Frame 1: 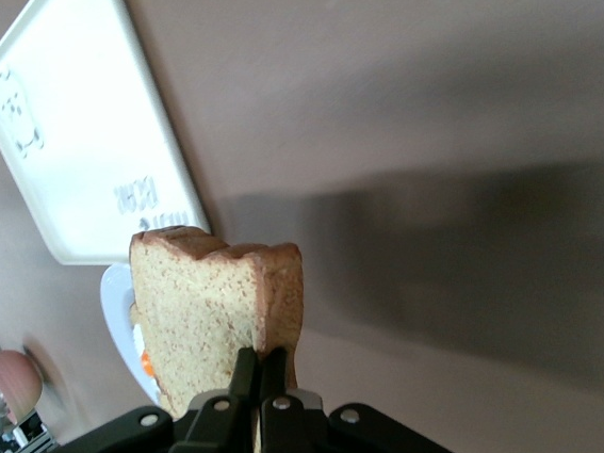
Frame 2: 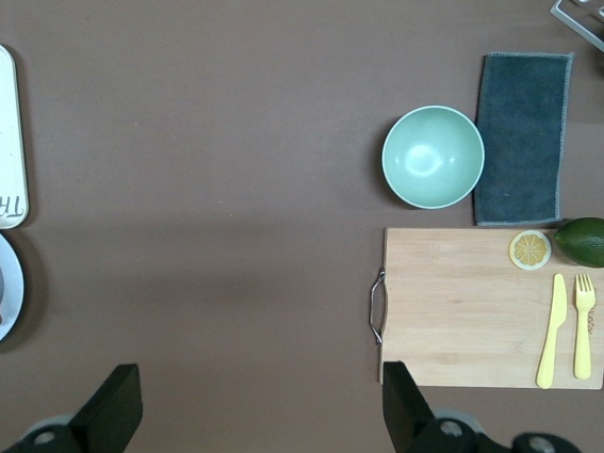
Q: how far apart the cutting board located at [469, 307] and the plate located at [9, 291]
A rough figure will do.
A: ~67 cm.
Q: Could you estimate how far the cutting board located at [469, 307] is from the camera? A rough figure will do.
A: ~61 cm.
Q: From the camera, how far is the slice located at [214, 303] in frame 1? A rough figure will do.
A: ~17 cm.
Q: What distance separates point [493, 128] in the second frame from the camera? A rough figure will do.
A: ~58 cm.
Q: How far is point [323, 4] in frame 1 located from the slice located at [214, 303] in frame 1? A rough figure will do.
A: ~16 cm.
